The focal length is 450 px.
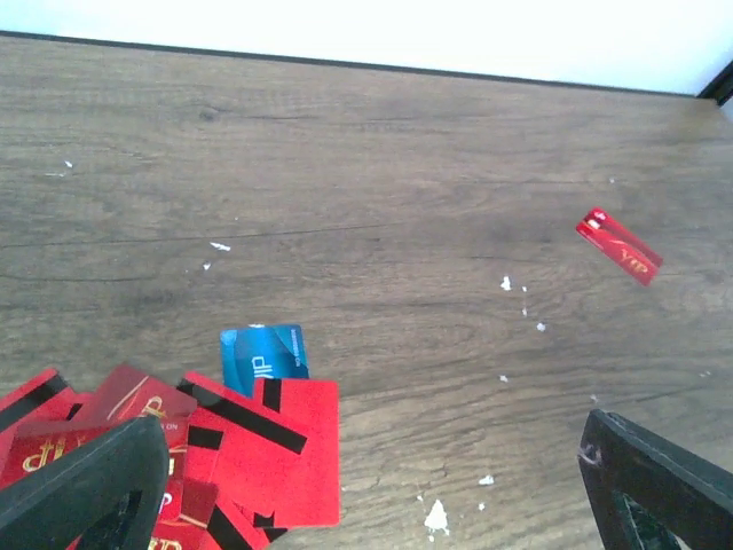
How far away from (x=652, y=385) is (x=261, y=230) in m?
0.338

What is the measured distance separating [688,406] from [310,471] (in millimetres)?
308

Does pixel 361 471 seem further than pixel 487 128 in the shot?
No

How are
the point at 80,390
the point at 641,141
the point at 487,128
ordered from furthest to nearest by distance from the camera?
the point at 641,141
the point at 487,128
the point at 80,390

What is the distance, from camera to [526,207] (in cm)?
44.1

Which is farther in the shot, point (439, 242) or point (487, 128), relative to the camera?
point (487, 128)

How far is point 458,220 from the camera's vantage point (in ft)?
1.341

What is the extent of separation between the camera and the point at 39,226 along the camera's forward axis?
0.307 metres

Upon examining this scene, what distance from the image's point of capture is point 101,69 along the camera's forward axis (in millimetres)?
401

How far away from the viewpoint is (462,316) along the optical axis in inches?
13.89

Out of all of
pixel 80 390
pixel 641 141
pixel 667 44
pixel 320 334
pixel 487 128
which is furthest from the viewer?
pixel 667 44

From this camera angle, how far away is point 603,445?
0.284ft

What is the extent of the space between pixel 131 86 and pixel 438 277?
1.057ft

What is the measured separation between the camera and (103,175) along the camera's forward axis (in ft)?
1.122

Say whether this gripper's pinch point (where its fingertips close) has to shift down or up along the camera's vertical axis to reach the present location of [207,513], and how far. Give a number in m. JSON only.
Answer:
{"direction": "down", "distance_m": 0.091}

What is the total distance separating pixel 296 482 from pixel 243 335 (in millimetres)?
101

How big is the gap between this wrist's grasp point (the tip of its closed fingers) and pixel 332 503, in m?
0.191

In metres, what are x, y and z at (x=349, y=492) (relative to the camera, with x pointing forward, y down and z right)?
(0.267, 0.127, -0.013)

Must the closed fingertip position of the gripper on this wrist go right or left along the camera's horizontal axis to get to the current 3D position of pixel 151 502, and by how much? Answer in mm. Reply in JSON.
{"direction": "left", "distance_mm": 45}

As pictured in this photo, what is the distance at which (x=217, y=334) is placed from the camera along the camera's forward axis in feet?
0.977

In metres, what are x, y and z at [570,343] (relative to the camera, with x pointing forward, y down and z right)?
(0.365, 0.052, 0.163)

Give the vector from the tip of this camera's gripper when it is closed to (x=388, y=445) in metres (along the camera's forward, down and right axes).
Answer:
(0.192, 0.072, 0.011)

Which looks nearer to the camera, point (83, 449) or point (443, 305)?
point (83, 449)

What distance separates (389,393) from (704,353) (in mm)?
299

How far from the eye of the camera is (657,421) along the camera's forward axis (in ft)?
1.133

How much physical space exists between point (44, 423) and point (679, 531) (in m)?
0.289

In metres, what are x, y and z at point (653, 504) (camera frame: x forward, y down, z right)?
(0.072, 0.037, 0.046)
